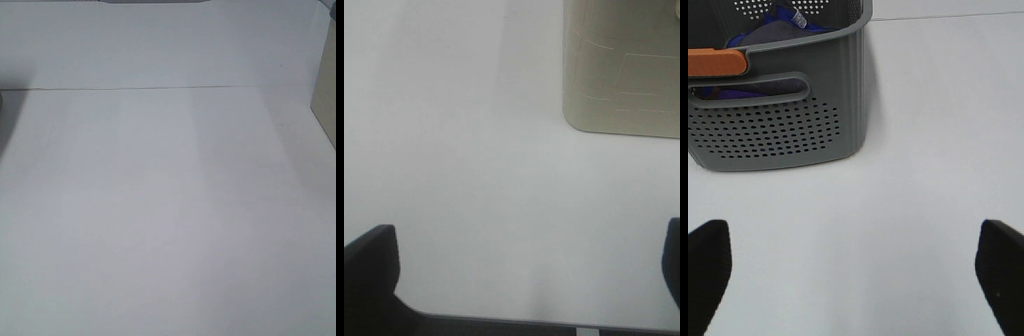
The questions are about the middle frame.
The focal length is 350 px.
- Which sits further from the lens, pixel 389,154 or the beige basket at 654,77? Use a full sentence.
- Of the beige basket at 654,77 and pixel 389,154, the more remote from the camera is pixel 389,154.
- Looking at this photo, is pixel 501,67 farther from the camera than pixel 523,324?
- yep
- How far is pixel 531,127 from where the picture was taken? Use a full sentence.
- The estimated depth of pixel 531,127 from the camera is 42.4 cm.
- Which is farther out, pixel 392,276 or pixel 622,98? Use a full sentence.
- Of pixel 392,276 and pixel 622,98, the camera is farther from pixel 622,98.
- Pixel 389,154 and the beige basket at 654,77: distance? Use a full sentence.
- The segment joining pixel 389,154 and the beige basket at 654,77 has a length of 29.2 cm.
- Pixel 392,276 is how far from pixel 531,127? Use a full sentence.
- The straight-line distance between pixel 531,127 and pixel 392,276 is 32.5 cm.
